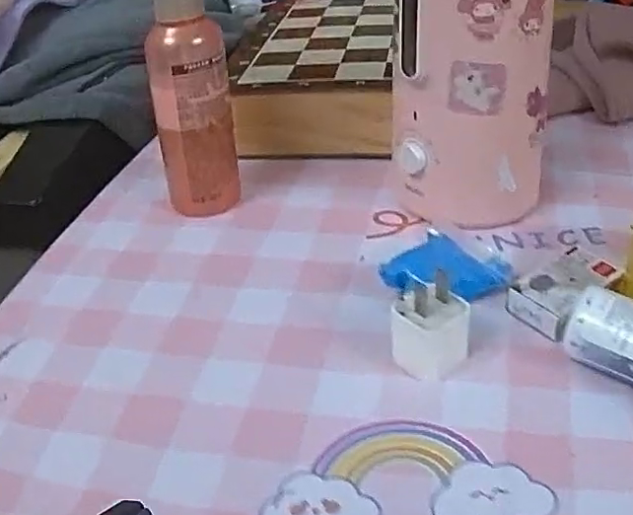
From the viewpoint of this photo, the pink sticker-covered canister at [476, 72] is 34.7 cm away.
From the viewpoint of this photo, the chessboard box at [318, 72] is 47.9 cm away.
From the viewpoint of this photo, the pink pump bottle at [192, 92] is 38.5 cm away.
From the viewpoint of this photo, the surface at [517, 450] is 26.9 cm away.
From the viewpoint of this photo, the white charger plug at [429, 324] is 29.4 cm away.
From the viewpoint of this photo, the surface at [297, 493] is 26.1 cm away.
